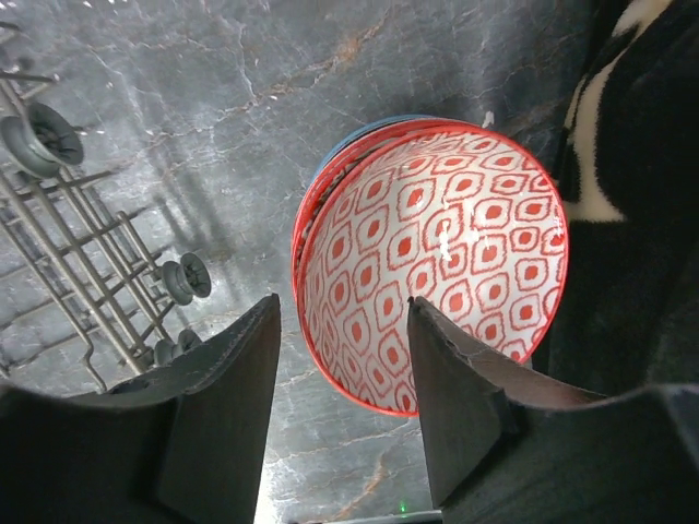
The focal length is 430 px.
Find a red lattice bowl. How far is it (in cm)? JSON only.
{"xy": [448, 217], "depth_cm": 20.2}
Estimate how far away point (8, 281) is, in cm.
28.9
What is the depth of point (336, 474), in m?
0.353
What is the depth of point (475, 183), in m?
0.187
